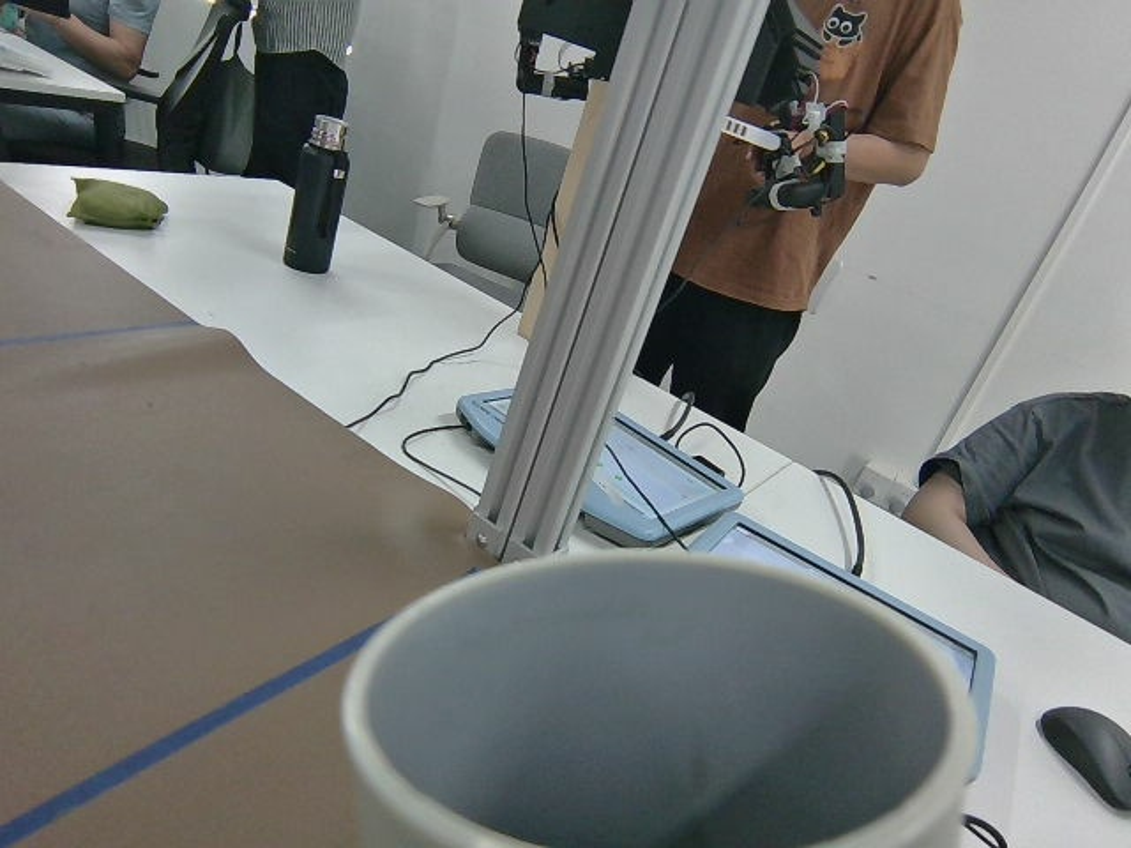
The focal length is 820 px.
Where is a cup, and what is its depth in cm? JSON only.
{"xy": [626, 698], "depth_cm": 15.2}
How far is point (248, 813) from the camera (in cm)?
35.3
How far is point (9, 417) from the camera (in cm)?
54.6
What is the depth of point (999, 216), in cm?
204.3
